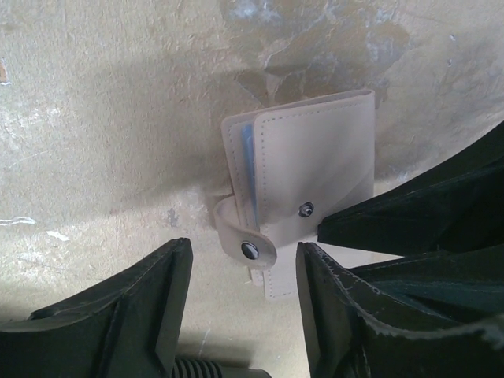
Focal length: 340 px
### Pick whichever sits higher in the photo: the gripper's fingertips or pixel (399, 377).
the gripper's fingertips

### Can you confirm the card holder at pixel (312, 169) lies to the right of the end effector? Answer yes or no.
yes

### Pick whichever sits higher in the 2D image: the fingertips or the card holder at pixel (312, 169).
the card holder at pixel (312, 169)

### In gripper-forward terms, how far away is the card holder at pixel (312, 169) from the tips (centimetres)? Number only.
3.5

